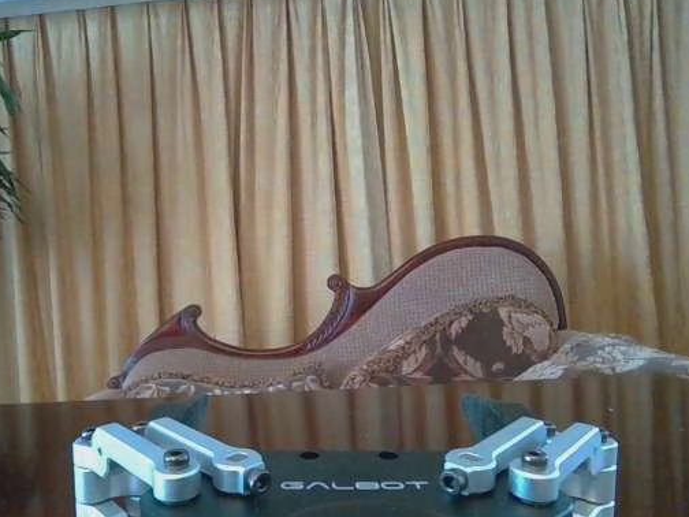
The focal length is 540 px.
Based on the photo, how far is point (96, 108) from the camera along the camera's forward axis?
8.457 feet

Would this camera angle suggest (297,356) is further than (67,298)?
No

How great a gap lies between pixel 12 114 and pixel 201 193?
102.2 centimetres

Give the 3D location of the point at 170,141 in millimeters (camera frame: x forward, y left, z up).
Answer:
(2582, 849, 570)

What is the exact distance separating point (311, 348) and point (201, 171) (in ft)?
3.642

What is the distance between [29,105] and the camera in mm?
2579

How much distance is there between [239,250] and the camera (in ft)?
8.357

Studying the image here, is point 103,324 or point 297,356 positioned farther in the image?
point 103,324

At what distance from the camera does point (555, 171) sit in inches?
100.38

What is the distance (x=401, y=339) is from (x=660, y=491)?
1367 millimetres

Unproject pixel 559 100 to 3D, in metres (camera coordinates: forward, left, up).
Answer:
(2.569, -0.994, 0.730)

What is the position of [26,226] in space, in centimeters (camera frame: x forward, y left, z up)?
(256.0, 157.7, 16.1)

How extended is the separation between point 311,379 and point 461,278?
646 millimetres

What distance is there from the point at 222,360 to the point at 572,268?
5.395 feet

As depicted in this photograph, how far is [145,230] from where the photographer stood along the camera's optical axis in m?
2.563

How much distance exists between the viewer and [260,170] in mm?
2578

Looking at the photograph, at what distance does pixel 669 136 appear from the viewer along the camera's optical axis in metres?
2.577

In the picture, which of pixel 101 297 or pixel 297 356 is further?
pixel 101 297

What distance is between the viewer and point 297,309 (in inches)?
100.14

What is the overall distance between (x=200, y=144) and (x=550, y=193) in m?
1.664

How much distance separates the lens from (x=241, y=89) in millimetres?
2581
